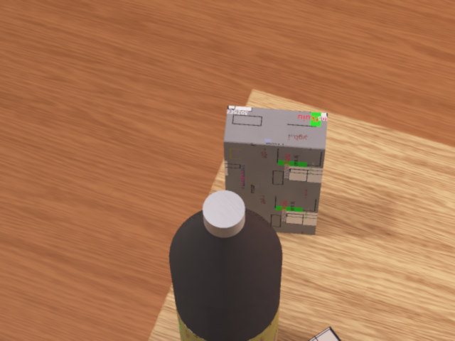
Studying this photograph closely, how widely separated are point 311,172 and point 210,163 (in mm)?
1190

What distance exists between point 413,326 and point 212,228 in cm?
36.3

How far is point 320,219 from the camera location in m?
1.12

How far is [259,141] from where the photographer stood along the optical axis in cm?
96.3

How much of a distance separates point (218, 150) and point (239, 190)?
115.8 cm

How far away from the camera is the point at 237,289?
81.2 cm

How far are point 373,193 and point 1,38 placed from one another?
4.596ft

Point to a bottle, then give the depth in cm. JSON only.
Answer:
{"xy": [226, 273], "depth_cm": 80.3}

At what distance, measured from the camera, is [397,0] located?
2375mm

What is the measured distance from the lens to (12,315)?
2.03 m

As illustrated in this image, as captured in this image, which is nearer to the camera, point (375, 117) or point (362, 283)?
point (362, 283)

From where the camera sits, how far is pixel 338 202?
112.9cm

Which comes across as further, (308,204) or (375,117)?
(375,117)

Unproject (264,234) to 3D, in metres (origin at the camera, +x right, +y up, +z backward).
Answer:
(0.028, -0.048, -0.821)

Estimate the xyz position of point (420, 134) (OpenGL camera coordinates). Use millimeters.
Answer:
(391, 73, -2207)

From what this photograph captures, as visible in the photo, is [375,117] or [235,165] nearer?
[235,165]

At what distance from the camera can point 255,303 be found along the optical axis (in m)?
0.83

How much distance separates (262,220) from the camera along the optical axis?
842 millimetres
